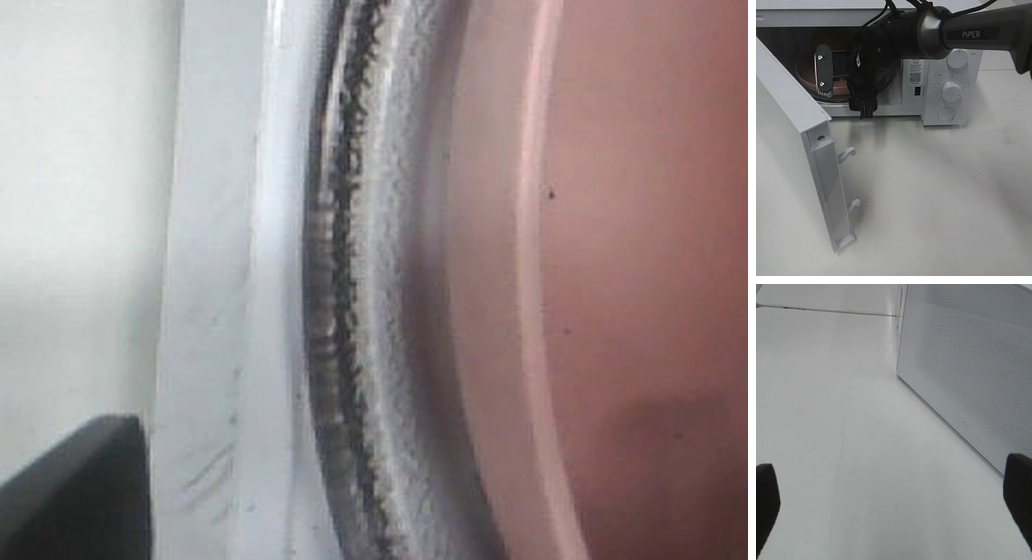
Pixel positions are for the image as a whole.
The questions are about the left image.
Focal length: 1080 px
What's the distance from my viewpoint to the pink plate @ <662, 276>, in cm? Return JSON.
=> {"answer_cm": 17.2}
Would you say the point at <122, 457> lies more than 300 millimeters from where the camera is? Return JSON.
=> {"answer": false}
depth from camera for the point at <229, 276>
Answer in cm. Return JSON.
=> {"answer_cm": 14.2}
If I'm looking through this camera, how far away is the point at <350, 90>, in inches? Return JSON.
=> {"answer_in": 5.4}
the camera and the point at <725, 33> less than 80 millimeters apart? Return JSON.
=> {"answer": false}
